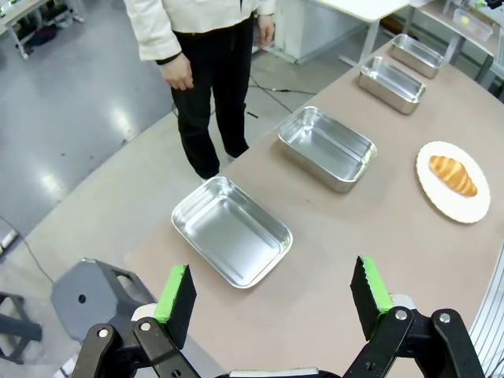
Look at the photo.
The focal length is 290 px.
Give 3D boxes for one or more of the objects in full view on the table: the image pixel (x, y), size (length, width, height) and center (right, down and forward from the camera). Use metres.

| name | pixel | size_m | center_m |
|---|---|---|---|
| metal tray | [241, 239] | [0.181, 0.125, 0.047] | [-0.035, 0.073, 0.483] |
| metal tray | [333, 153] | [0.184, 0.141, 0.053] | [0.148, -0.082, 0.570] |

